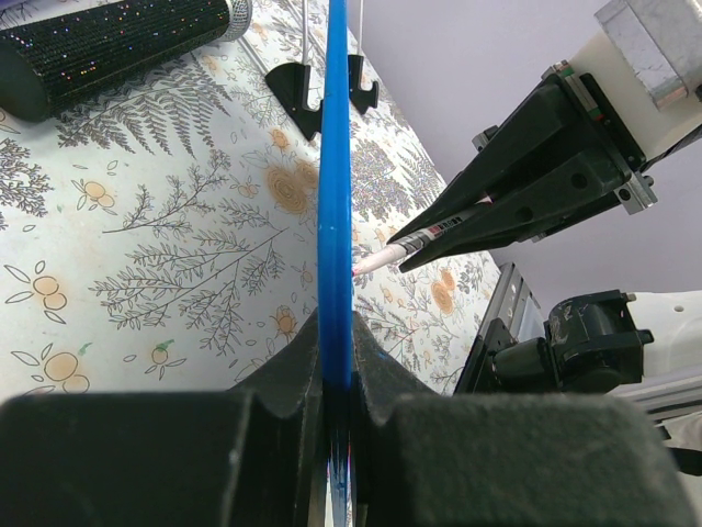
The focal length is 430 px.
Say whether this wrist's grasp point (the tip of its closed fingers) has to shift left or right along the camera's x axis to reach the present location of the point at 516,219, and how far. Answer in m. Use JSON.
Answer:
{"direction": "right", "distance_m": 0.092}

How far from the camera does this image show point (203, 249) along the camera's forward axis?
25.8 centimetres

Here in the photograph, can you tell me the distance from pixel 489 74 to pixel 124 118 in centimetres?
54.0

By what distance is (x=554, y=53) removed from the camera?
58.1 centimetres

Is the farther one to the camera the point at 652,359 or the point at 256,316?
the point at 652,359

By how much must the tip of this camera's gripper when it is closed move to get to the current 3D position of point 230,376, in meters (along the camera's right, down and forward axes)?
(-0.060, 0.041, 0.086)

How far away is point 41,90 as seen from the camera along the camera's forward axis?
0.193m

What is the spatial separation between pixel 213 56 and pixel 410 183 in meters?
0.286

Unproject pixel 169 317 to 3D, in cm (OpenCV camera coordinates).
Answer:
(-9.0, 2.6, 22.3)

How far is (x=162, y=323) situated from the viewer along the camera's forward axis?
0.219 m

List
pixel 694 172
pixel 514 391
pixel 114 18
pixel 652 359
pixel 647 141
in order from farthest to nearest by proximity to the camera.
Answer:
pixel 694 172, pixel 514 391, pixel 652 359, pixel 114 18, pixel 647 141

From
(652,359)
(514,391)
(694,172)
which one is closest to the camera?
(652,359)

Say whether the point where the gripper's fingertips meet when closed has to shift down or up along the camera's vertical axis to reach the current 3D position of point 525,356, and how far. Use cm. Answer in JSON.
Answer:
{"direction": "down", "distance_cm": 7.4}

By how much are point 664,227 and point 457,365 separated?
40.6 cm

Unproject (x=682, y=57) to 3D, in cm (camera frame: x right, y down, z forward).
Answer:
(11.3, -7.0, 14.2)

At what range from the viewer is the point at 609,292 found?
415 mm

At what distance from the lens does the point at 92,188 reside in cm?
22.3

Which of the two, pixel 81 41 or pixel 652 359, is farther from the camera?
pixel 652 359

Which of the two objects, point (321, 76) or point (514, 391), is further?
point (321, 76)

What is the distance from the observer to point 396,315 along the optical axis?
1.275ft

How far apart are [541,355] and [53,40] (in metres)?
0.453

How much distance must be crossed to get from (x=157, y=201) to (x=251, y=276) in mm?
72

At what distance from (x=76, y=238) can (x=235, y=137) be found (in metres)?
0.157

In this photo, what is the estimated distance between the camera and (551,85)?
196mm

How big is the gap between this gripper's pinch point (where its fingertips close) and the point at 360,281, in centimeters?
22.0

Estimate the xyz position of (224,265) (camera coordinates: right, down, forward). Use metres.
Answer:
(-0.073, -0.002, 0.266)

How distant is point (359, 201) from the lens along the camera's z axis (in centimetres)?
42.9
